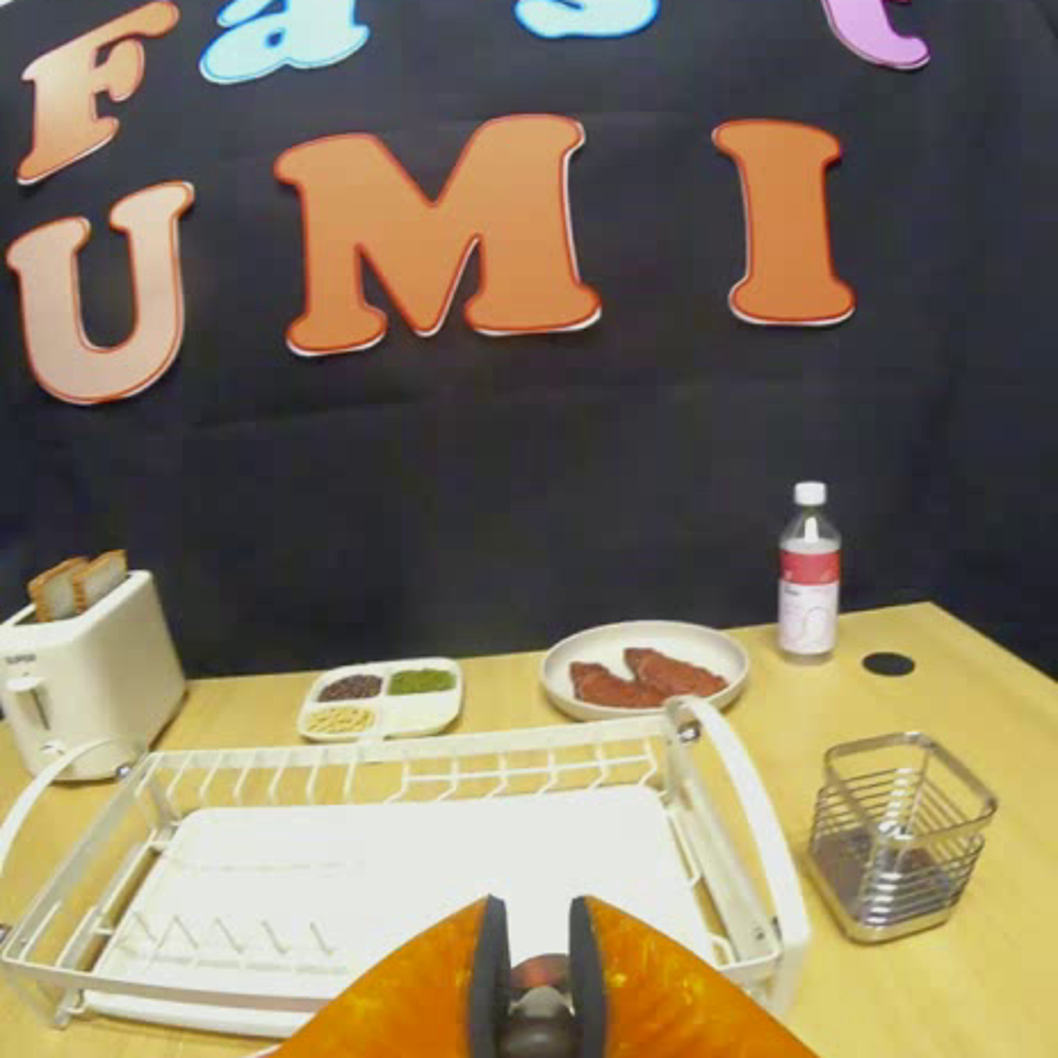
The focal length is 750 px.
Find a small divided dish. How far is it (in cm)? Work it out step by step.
Pixel: (381, 696)
Edges: (300, 705), (462, 695)
Apparent size = sqrt((462 - 300)^2 + (705 - 695)^2) = 162 px
Actual size ≈ 15.4 cm
Distance from the camera = focal length * actual size / apparent size = 750 * 15.4 / 162 = 71.3 cm
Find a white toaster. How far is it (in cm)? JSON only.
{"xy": [83, 666], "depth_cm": 53.2}
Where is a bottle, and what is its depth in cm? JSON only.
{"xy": [808, 573], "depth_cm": 64.5}
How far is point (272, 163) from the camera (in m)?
0.672
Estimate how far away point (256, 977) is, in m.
0.343
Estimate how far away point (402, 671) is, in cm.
74.0
